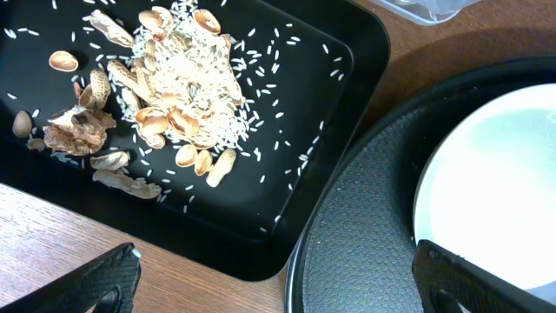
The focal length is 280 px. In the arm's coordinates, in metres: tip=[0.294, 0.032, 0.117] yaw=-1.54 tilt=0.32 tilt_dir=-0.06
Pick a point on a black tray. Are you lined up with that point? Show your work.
Black tray: at (215, 235)
Where the gripper would land: (272, 179)
Error right in the image ~ -0.045 m
Error up in the image ~ -0.044 m
Image right, in the arm's axes = (cos(yaw), sin(yaw)) = (cos(-1.54), sin(-1.54)) = (0.031, -1.000)
Image up, in the arm's axes = (-sin(yaw), cos(yaw)) = (1.000, 0.031)
Move = error right * image right + error up * image up = -0.045 * (0.031, -1.000) + (-0.044) * (1.000, 0.031) = (-0.045, 0.044) m
Goal = tip + move = (0.294, 0.032) + (-0.045, 0.044) = (0.249, 0.076) m
Distance to move = sqrt((-0.045)**2 + 0.044**2) = 0.063 m
Lined up (within 0.02 m)? 0.063 >= 0.02, so no
